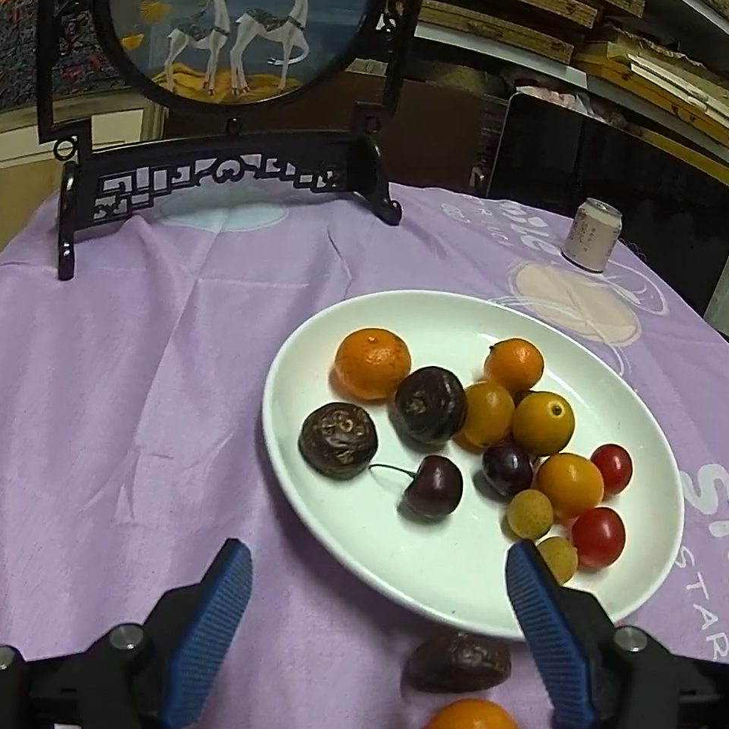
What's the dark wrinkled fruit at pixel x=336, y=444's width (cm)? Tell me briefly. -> Just about 4.0 centimetres.
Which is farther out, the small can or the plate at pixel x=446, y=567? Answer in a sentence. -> I'd go with the small can.
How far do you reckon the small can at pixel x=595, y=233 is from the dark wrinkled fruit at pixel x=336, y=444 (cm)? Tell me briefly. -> Estimated: 49.8 centimetres.
